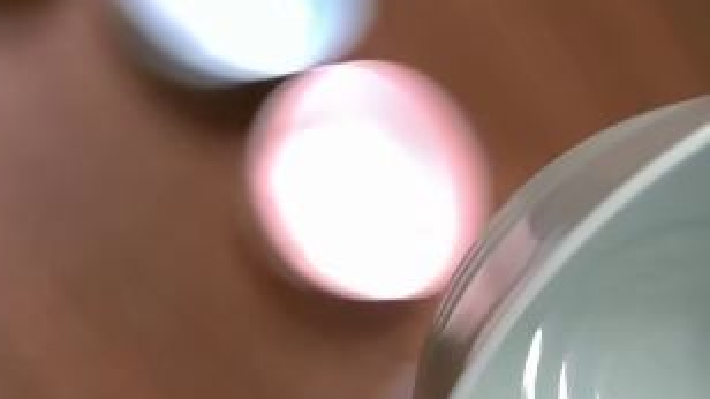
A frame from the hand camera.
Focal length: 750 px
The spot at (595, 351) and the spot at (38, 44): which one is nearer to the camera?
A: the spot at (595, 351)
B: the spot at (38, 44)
A: the spot at (595, 351)

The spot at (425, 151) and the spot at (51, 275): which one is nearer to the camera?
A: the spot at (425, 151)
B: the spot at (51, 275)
B: the spot at (51, 275)

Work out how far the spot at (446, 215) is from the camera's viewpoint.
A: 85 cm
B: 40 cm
B: 40 cm

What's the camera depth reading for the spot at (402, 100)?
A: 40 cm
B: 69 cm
A: 40 cm

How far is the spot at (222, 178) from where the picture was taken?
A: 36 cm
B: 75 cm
A: 36 cm

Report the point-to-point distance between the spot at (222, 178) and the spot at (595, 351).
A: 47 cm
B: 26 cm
B: 26 cm

